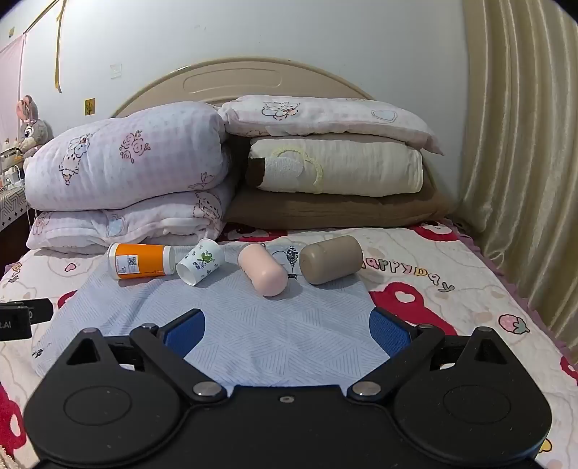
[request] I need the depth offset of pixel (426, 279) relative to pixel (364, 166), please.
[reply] -109mm
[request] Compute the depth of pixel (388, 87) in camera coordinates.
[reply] 962mm
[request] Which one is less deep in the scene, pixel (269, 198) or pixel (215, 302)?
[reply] pixel (215, 302)
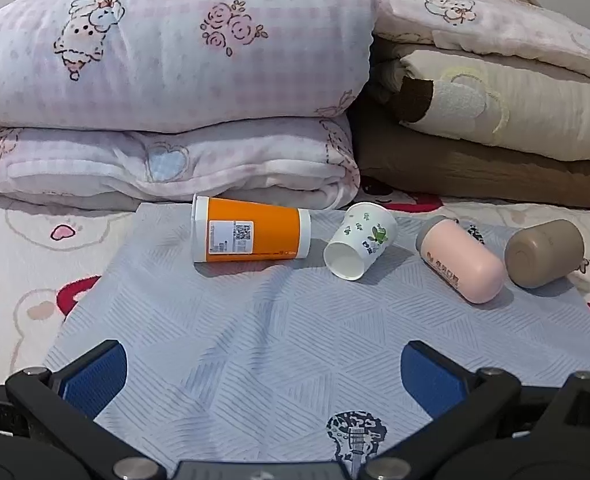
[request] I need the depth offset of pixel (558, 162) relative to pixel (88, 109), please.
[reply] 175mm
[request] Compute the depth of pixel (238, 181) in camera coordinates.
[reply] 595mm
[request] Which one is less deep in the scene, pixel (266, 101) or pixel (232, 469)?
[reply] pixel (232, 469)
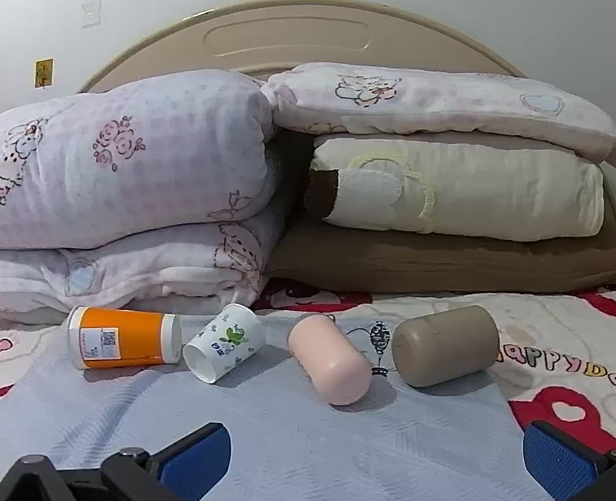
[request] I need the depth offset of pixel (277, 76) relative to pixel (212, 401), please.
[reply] 277mm
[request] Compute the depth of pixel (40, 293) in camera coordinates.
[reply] 650mm
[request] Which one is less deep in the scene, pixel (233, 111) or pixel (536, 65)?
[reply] pixel (233, 111)
